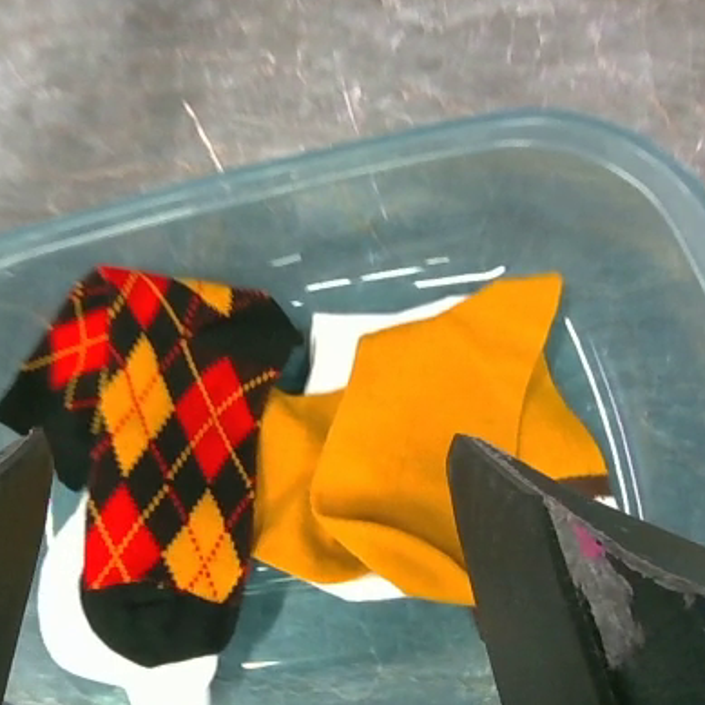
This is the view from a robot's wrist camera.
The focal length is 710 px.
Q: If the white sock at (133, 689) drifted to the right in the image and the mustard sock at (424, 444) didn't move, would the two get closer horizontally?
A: Yes.
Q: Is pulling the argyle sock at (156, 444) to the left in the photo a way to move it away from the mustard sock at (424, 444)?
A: Yes.
